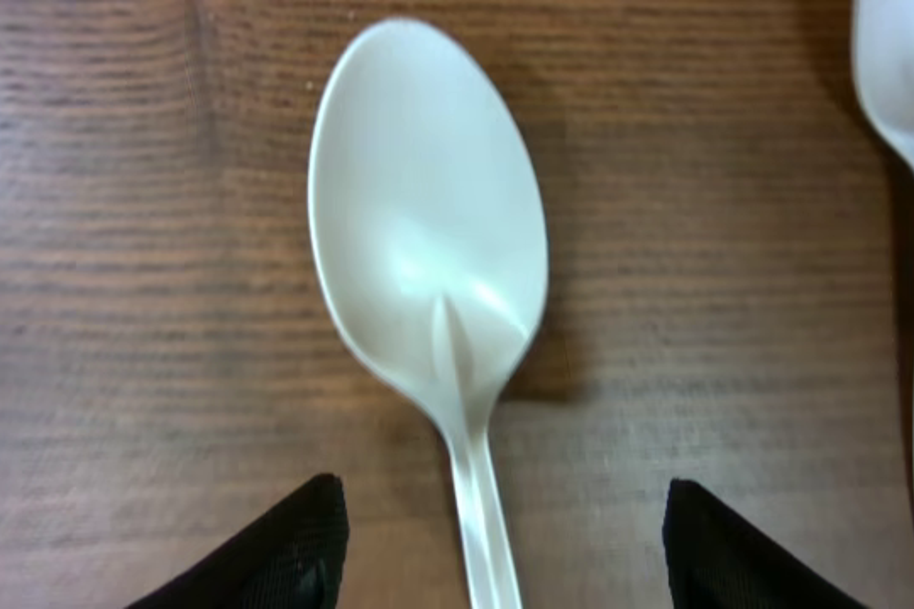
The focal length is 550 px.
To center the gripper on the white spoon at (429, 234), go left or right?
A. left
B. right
A
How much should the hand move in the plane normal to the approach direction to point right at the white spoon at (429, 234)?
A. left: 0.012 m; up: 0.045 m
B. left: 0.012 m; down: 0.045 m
A
